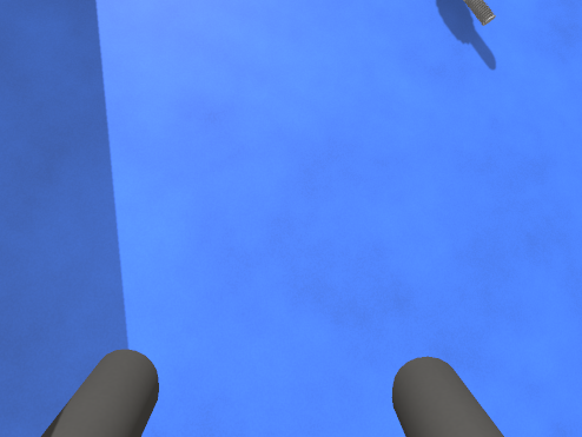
### Camera-to-point [230, 44] range (inches)? Roughly is fine. Digits only.
8

### which of point [174, 163] and point [428, 30] does the camera see from farther away
point [428, 30]

### Point [10, 64] is it farther from camera than point [540, 147]? Yes or no?
no

### How far apart, point to point, are point [540, 147] and point [10, 64] (inches)? Roughly is fine. Digits only.
10

### distance from camera to point [250, 232] (inches)? Roughly is fine. Digits only.
7

### Depth reading at point [518, 421] (inches)? Roughly is fine. Digits only.
8

### Distance from point [518, 421] to point [174, 163] (inches)? Roughly is fine. Digits only.
7

